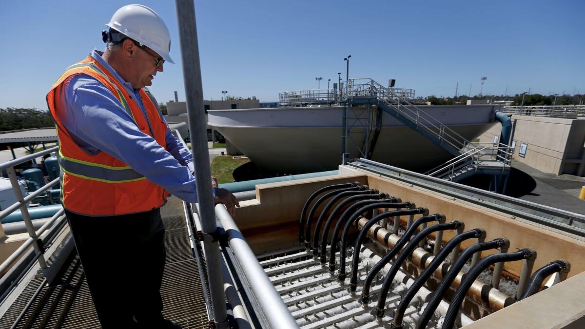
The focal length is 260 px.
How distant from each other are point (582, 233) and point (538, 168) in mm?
25140

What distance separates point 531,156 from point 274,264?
1083 inches

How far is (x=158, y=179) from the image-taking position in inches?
46.3

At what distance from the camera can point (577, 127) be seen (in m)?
17.9

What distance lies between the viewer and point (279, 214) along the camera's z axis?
15.3 feet

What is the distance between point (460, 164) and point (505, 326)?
14.1 metres

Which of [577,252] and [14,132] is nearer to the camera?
[577,252]

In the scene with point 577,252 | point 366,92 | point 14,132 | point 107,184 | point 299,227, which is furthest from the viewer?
point 14,132

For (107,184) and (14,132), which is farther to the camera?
(14,132)

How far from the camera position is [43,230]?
104 inches

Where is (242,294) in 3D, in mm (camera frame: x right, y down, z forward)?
(-262, 683, 1355)

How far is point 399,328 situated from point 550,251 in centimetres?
177

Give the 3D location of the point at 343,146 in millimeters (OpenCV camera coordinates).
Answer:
(2805, -966, 14227)

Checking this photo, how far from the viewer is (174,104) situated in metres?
36.8

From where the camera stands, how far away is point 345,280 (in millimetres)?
3793

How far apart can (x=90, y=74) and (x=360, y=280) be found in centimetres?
388

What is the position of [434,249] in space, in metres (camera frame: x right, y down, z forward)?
(1.94, 1.16, 3.53)

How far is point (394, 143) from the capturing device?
1525 centimetres

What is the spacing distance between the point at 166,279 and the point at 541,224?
13.4ft

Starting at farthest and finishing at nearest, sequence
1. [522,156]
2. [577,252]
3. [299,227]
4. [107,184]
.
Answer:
[522,156] > [299,227] > [577,252] > [107,184]

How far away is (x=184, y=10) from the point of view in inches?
35.2

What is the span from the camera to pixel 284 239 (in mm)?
4836

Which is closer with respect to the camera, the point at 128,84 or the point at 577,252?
the point at 128,84
